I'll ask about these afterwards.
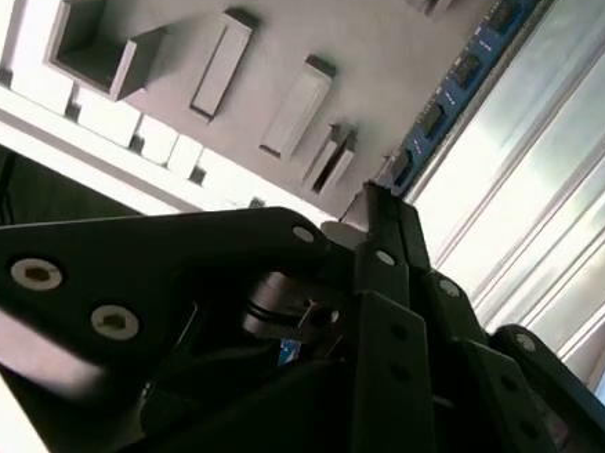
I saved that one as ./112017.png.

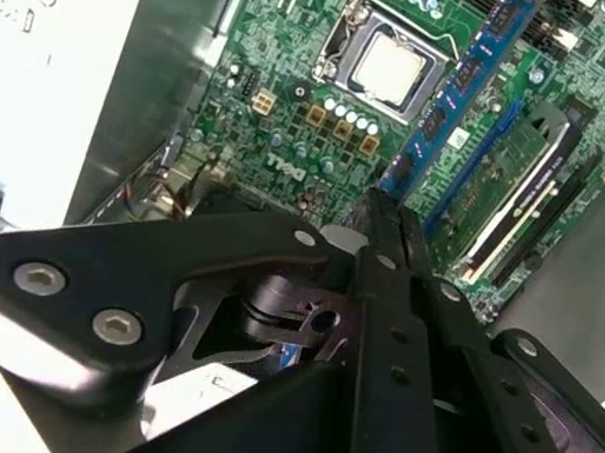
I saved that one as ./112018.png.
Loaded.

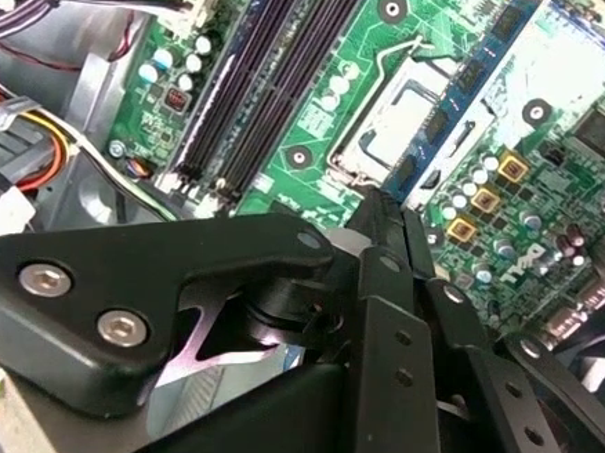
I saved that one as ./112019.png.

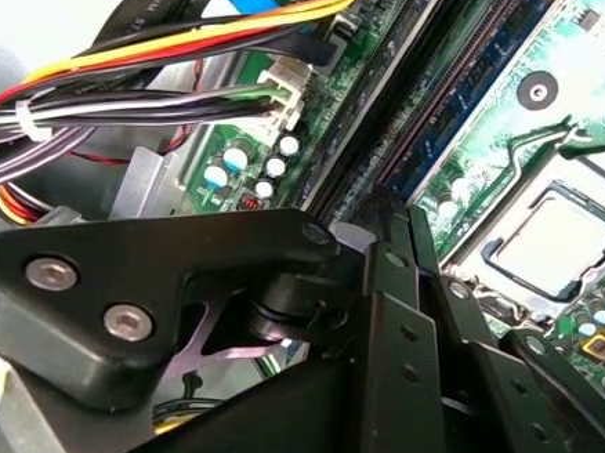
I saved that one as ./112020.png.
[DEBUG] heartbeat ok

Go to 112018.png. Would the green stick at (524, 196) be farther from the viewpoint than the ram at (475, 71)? yep
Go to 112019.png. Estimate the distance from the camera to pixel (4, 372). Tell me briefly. By my estimate, pixel (4, 372) is 74 mm from the camera.
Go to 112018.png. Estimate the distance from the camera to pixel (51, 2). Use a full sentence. The estimated depth of pixel (51, 2) from the camera is 185 mm.
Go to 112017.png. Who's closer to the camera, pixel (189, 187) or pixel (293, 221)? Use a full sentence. Of pixel (189, 187) and pixel (293, 221), the one in front from the camera's view is pixel (293, 221).
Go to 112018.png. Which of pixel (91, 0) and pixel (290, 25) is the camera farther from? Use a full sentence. Ranking pixel (91, 0) and pixel (290, 25) by depth, the farther comes out as pixel (290, 25).
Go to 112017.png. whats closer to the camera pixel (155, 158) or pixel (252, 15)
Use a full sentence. Checking pixel (155, 158) against pixel (252, 15), the one with less depth is pixel (252, 15).
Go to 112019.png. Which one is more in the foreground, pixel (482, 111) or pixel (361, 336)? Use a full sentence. Checking pixel (482, 111) against pixel (361, 336), the one with less depth is pixel (361, 336).
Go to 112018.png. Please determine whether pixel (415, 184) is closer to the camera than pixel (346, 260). nope
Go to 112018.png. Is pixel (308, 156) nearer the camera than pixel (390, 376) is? nope
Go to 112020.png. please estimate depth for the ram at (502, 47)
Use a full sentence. From the lens, the ram at (502, 47) is about 156 mm away.
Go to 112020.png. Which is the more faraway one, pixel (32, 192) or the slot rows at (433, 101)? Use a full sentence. Depth comparison of pixel (32, 192) and the slot rows at (433, 101): the farther is pixel (32, 192).
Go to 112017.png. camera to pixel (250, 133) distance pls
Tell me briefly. The range from the camera to pixel (250, 133) is 318 mm.
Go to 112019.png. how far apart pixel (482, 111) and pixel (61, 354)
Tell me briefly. From pixel (482, 111) to pixel (61, 354) it is 201 mm.
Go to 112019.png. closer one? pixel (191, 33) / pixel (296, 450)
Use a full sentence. In the depth comparison of pixel (191, 33) and pixel (296, 450), the closer one is pixel (296, 450).
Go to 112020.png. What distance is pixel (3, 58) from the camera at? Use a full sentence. Relative to the camera, pixel (3, 58) sits at a depth of 201 mm.
